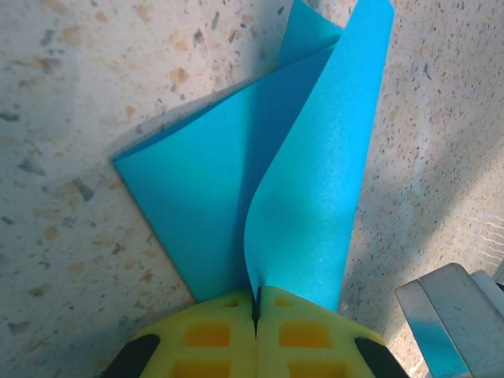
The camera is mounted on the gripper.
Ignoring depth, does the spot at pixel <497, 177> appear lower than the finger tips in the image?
no
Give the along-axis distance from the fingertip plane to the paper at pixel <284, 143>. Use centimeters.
approx. 0.6 cm
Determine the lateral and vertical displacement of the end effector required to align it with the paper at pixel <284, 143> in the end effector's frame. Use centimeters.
0.7 cm to the right, 4.8 cm up
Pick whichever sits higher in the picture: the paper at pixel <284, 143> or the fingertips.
the paper at pixel <284, 143>
